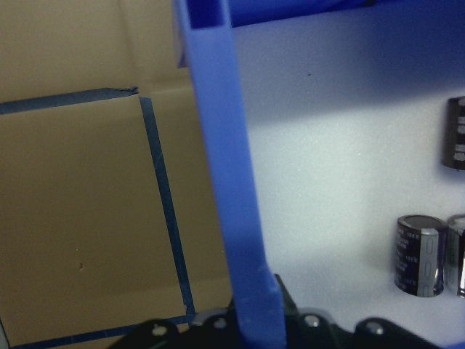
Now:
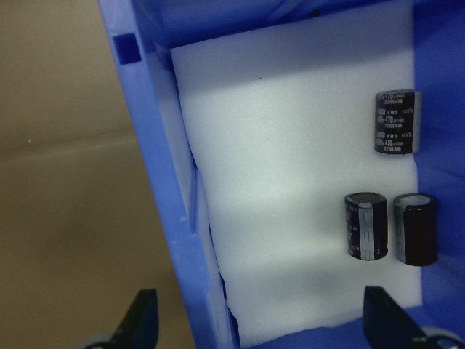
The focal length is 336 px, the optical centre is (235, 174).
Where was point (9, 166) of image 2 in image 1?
out of view
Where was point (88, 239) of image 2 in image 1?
out of view
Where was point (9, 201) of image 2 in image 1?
out of view
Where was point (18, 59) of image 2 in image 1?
out of view
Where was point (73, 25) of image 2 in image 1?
out of view
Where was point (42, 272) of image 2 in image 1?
out of view
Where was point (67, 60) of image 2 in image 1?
out of view
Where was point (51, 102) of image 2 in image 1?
out of view
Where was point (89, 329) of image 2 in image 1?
out of view
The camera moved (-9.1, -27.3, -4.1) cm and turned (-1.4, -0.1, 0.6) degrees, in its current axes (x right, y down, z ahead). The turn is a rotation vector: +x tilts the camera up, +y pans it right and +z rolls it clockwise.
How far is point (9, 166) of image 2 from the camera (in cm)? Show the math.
Match in image 1: out of view, so can't triangulate
Depth ≈ 26.4 cm
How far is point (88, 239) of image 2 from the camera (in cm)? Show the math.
Match in image 1: out of view, so can't triangulate
Depth ≈ 28.6 cm
